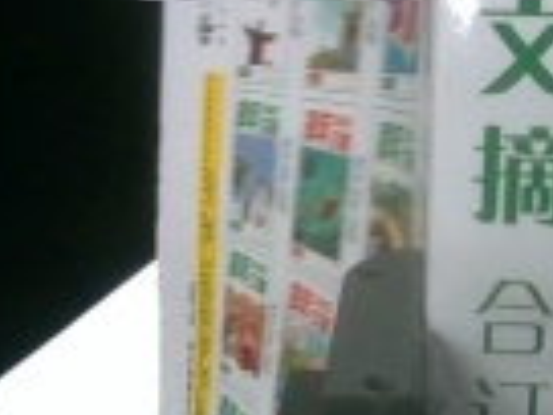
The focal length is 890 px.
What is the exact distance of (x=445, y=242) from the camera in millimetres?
92

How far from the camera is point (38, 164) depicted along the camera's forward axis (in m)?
1.408

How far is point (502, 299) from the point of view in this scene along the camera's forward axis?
91 mm

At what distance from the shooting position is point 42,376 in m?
0.483

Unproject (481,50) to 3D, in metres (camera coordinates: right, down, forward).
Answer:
(0.022, -0.016, 0.092)

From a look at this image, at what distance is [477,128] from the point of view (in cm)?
9.2

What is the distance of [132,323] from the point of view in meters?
0.503

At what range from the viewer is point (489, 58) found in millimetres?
92

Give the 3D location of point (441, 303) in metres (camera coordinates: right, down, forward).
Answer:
(0.018, 0.010, 0.093)

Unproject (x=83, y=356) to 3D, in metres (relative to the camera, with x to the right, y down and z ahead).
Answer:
(-0.101, 0.080, 0.490)

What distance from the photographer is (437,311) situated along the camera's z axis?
93mm

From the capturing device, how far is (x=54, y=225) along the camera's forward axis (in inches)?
57.00
